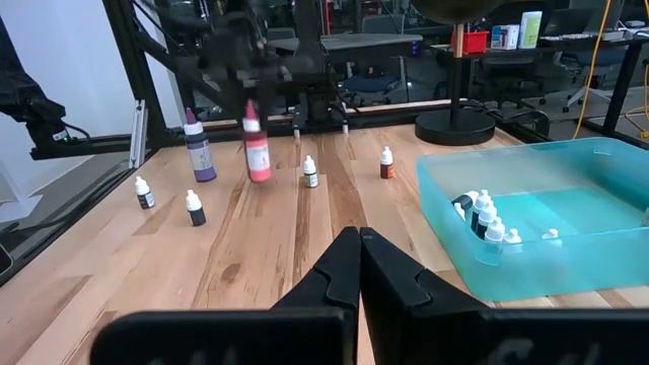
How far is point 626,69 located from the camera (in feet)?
7.29

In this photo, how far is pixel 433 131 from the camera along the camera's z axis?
0.63 metres

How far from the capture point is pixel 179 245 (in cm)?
39.6

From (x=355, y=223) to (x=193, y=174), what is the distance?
1.119 ft

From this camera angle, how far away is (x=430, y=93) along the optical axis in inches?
155.46

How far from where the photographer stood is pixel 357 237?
9.5 cm

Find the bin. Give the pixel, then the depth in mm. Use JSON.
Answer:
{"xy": [568, 219], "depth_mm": 375}

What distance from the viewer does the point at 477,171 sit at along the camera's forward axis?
0.42 meters

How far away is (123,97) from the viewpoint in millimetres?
2551

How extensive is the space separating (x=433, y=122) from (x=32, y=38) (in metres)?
2.44

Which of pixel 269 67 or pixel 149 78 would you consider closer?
pixel 269 67

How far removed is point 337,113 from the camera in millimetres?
762

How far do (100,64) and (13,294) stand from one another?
2.62 metres

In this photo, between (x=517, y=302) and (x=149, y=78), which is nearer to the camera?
(x=517, y=302)

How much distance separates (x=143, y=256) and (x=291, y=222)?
17.8 centimetres

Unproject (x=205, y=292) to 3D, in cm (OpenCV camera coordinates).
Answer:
(-12.2, 10.7, 32.2)

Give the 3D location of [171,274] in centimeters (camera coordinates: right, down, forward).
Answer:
(-16.8, 9.7, 35.1)

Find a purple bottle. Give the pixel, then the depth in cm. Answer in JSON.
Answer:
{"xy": [196, 149], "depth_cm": 53.4}

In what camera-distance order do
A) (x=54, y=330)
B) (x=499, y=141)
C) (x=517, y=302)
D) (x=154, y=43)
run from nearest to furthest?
(x=517, y=302), (x=54, y=330), (x=499, y=141), (x=154, y=43)
